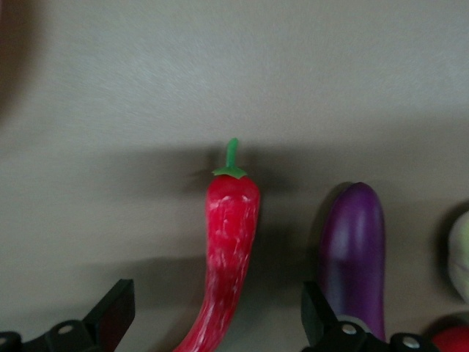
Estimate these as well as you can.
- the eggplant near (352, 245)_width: 3.9 centimeters
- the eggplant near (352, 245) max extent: 8.0 centimeters
